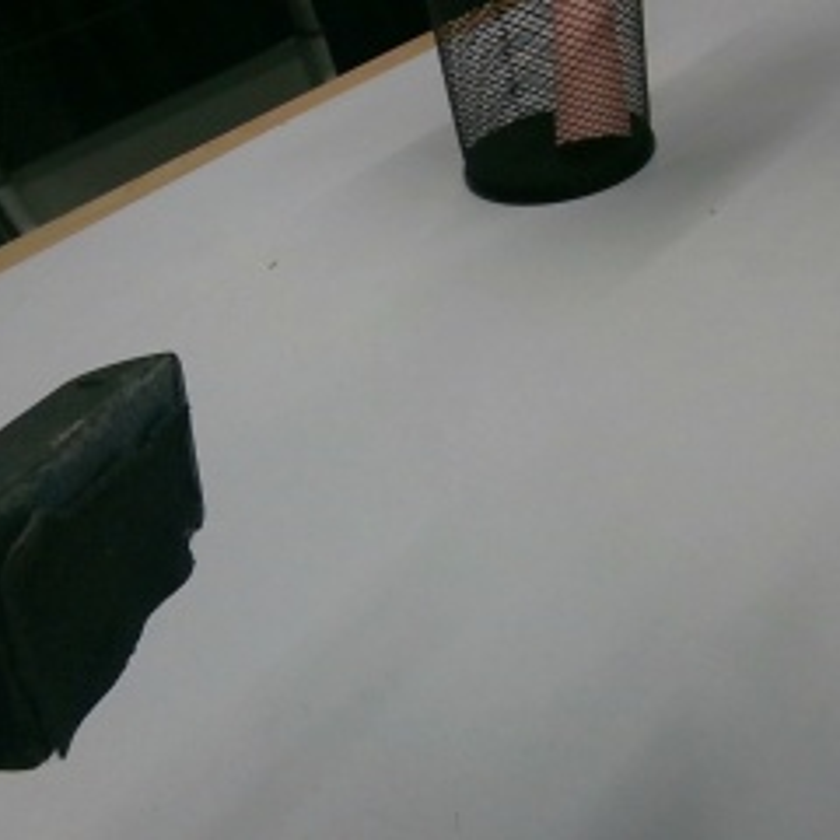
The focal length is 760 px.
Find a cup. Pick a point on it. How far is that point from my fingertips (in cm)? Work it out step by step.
Where the fingertips would meet: pixel (557, 433), depth ≈ 11.2 cm
Cup: pixel (544, 92), depth ≈ 29.4 cm
Forward = object depth − fingertip depth = 29.4 − 11.2 = 18.2 cm
Right of the fingertips ≈ 1.1 cm
Down from the fingertips ≈ -12.9 cm
Distance = √(forward² + right² + down²) = √(18.2² + 1.1² + (-12.9)²) = 22.3 cm
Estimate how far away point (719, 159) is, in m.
0.306
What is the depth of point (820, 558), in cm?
16.2
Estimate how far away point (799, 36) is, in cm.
38.9
